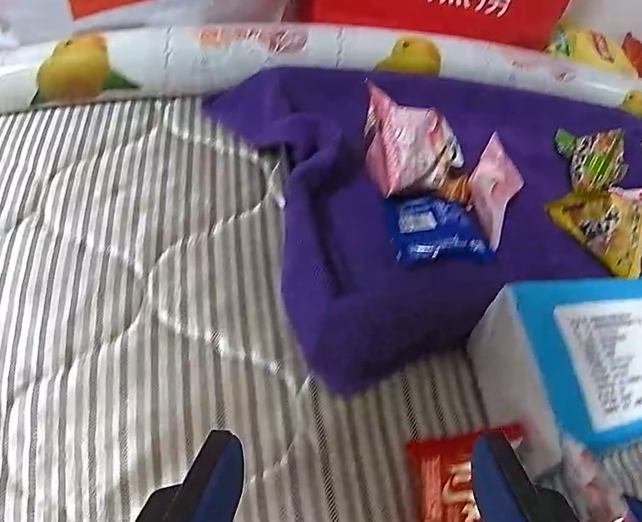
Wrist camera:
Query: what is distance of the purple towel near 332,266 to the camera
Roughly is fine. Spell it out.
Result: twenty-six centimetres
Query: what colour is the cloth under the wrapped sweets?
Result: it's purple.
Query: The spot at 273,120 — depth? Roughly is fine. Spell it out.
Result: thirty-two centimetres
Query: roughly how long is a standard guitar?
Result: a standard full-size guitar is about one metre long.
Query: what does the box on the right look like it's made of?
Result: it looks like it's made of cardboard.
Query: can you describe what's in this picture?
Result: a gripper is reaching over striped, quilted bedding where a folded cloth, several small wrapped snacks, a box and a long roll printed with yellow fruit are lying.
